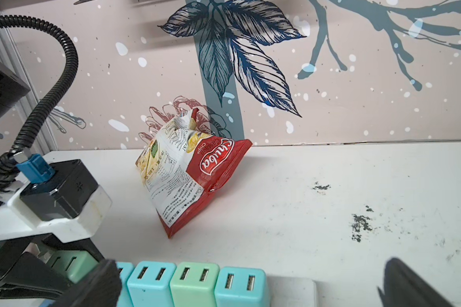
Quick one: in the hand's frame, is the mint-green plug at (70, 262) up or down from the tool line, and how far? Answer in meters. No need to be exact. down 0.14 meters
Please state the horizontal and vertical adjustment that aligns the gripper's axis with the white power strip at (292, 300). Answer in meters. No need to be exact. right 0.04 meters; down 0.16 meters
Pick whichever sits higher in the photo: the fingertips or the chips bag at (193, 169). the chips bag at (193, 169)
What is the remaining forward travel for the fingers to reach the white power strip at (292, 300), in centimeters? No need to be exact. 9 centimeters
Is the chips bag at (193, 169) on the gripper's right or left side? left
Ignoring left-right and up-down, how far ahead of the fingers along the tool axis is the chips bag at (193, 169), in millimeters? 294 millimeters
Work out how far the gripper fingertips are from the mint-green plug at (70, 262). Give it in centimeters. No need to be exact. 24 centimeters
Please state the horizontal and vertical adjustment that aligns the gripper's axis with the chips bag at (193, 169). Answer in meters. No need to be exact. left 0.09 meters; down 0.18 meters
